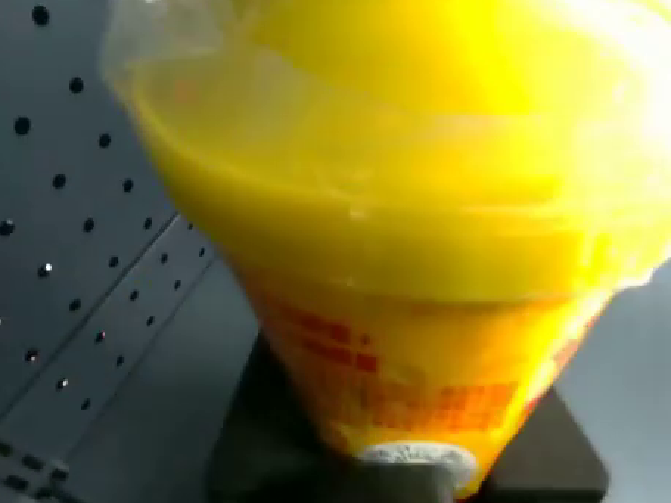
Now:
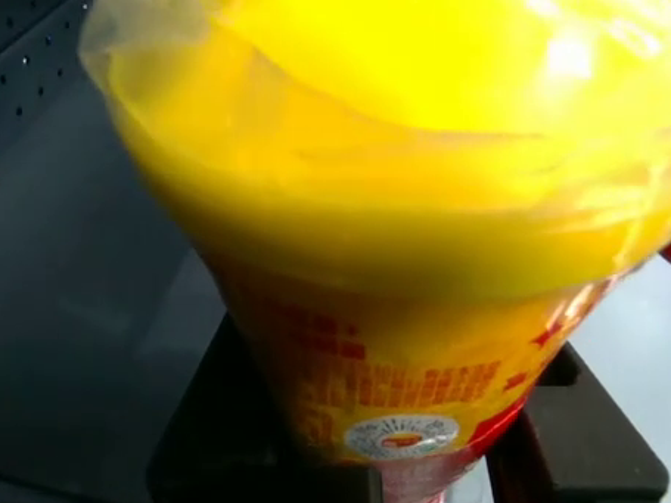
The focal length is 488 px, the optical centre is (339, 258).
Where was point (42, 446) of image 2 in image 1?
out of view
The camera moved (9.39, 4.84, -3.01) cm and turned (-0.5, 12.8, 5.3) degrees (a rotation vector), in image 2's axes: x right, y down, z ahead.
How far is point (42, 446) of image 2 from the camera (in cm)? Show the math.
Match in image 1: out of view, so can't triangulate
Estimated depth ≈ 21.9 cm
